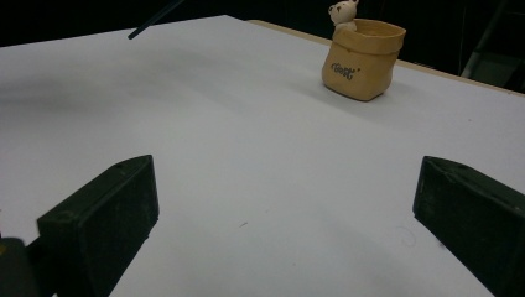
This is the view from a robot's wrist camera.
### Pulling the tan bag-shaped pot located at (363, 52) to centre it in the picture: is the leading edge its left or right side?
Left.

### If I flick the tan bag-shaped pot located at (363, 52) sideways toward whichever left-or-right border of the image is farthest, does it go right or left?
Left.

